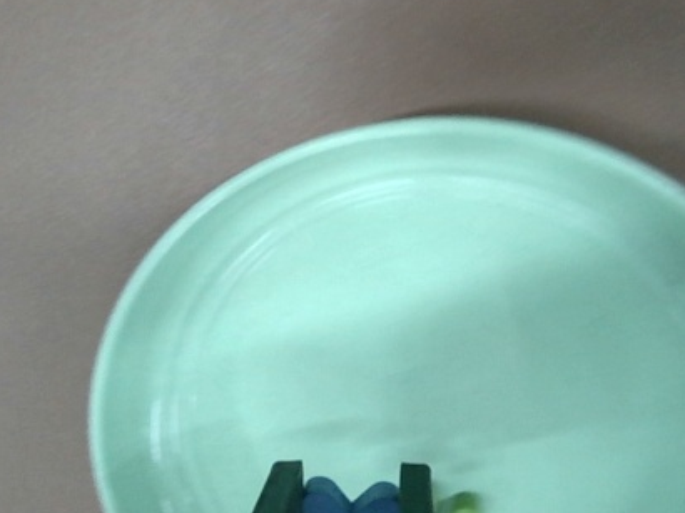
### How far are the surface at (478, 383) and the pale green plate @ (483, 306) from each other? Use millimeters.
24 millimeters.

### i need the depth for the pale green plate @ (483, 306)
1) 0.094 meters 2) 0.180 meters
2)

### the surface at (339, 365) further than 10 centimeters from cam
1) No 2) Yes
2)

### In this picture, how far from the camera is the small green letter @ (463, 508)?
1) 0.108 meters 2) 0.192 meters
2)

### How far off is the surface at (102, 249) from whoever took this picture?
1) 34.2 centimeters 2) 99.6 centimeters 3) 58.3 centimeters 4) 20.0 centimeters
4)

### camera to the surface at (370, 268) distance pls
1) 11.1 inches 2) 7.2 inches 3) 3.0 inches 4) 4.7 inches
2)

